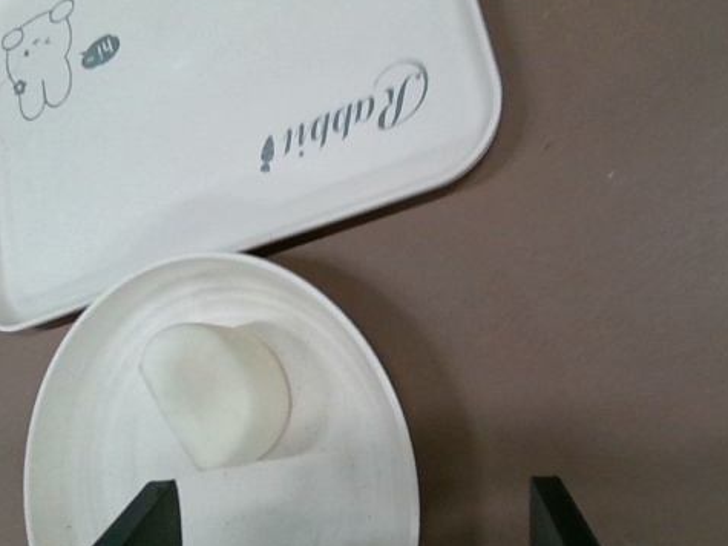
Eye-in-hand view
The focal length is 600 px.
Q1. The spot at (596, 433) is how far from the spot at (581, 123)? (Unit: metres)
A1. 0.115

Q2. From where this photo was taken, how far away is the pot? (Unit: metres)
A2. not in frame

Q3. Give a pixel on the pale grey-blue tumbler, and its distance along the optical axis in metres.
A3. not in the image

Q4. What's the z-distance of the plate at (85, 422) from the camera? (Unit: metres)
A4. 0.292

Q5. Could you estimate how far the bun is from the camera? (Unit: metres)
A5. 0.230

